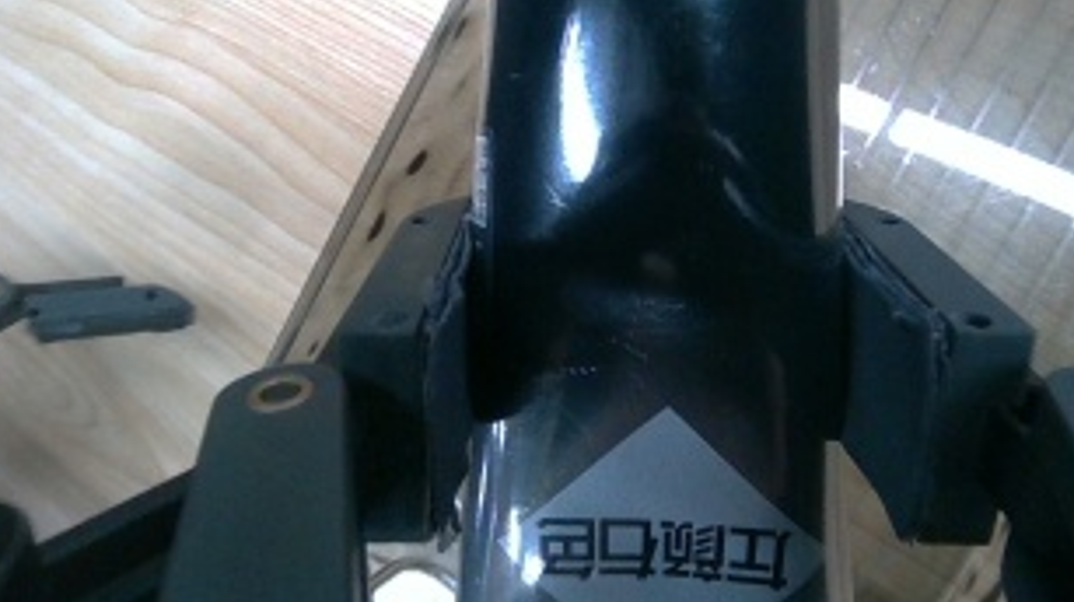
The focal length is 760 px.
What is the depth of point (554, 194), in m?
0.081
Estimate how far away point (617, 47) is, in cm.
7.9
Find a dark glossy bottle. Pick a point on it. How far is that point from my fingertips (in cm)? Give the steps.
Where the fingertips would meet: pixel (643, 257), depth ≈ 11.2 cm
Dark glossy bottle: pixel (652, 320), depth ≈ 8.0 cm
Forward = object depth − fingertip depth = 8.0 − 11.2 = -3.2 cm
Right of the fingertips ≈ -0.2 cm
Down from the fingertips ≈ 0.5 cm
Distance = √(forward² + right² + down²) = √((-3.2)² + (-0.2)² + 0.5²) = 3.2 cm
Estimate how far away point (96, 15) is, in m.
0.282
